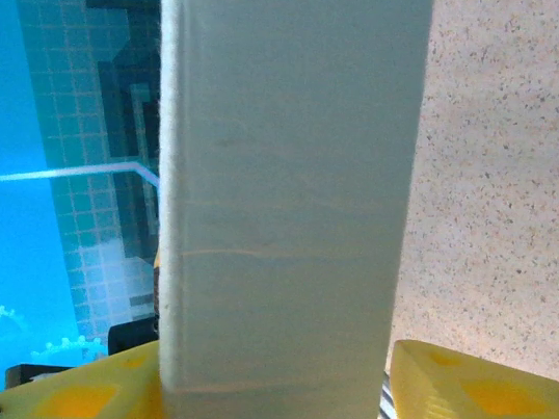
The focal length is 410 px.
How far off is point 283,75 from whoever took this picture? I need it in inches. 2.6 inches or so.
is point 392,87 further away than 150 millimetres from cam no
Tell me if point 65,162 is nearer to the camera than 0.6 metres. no
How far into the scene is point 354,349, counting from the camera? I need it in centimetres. I'd say 8.2 centimetres.
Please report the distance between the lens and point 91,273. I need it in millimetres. Maybe 800 millimetres.
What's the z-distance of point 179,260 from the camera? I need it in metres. Maybe 0.069 metres.
